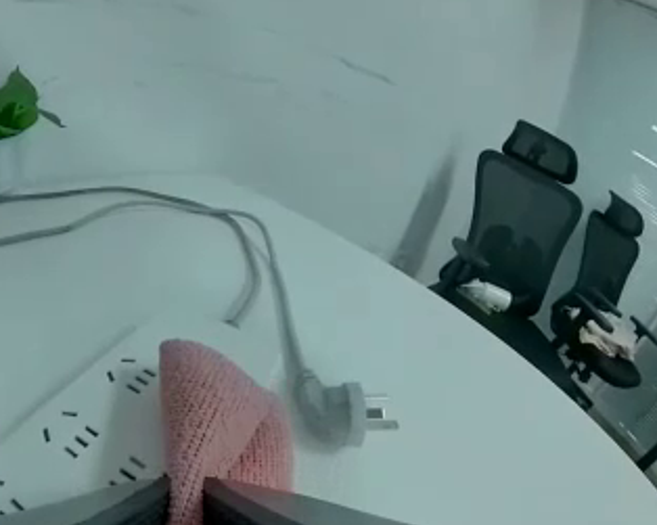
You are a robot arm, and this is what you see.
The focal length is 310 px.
[request] How far into the scene is the strip at pixel 49,434, counting from the camera?
[reply] Approximately 7.9 cm.
[request] Identify the one closer to the camera: the cloth at pixel 210,434 or the plug at pixel 344,406.
[reply] The cloth.
[request] If you stretched a string from the cloth at pixel 210,434 straight to the strip at pixel 49,434, how long would it be?
[reply] Approximately 7.1 cm.
